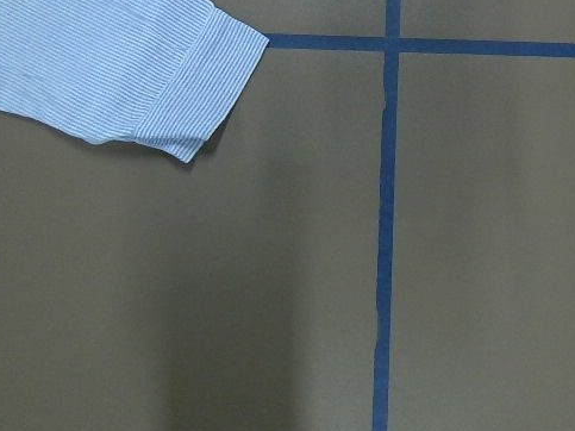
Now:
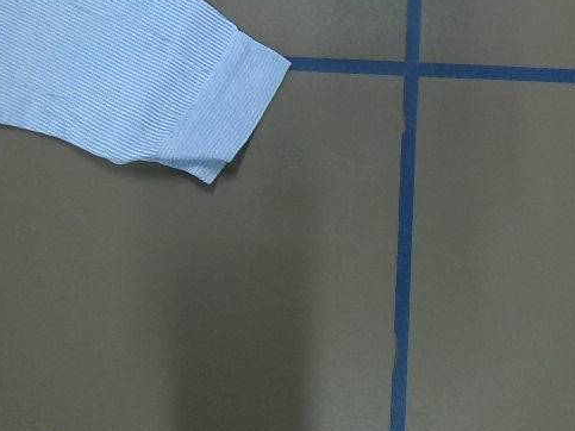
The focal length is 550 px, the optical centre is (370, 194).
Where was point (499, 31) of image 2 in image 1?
[481, 5]
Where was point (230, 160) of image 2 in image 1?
[207, 138]
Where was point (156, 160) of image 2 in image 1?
[132, 139]
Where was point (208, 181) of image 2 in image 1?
[186, 160]
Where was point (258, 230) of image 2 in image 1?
[238, 210]
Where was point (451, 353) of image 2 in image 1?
[435, 332]
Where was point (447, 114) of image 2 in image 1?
[428, 90]
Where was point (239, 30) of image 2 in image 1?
[216, 7]
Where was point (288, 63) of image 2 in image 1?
[266, 40]
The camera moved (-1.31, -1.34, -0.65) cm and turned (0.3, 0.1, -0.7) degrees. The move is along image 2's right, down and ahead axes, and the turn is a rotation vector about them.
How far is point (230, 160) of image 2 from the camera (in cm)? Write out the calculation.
Same point in image 1: (207, 138)
Lens distortion: small
Without the rotation = (207, 138) rotated by (-0.3, -0.1, 0.7) degrees = (207, 139)
Shift in x = 207 - 230 = -23 px
Pixels from centre = 207 - 370 = -163 px
Depth = (focal length * move right - pixels from centre * move ahead) / shift = (550 * (-1.31) - (-163) * (-0.65)) / (-23) = (-720.5 - 105.95) / (-23) = -826.45 / (-23) = 35.9 cm
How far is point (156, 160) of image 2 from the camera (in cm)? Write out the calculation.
Same point in image 1: (132, 139)
Lens distortion: small
Without the rotation = (132, 139) rotated by (-0.3, -0.1, 0.7) degrees = (132, 139)
Shift in x = 132 - 156 = -24 px
Pixels from centre = 132 - 370 = -238 px
Depth = (focal length * move right - pixels from centre * move ahead) / shift = (550 * (-1.31) - (-238) * (-0.65)) / (-24) = (-720.5 - 154.7) / (-24) = -875.2 / (-24) = 36.5 cm
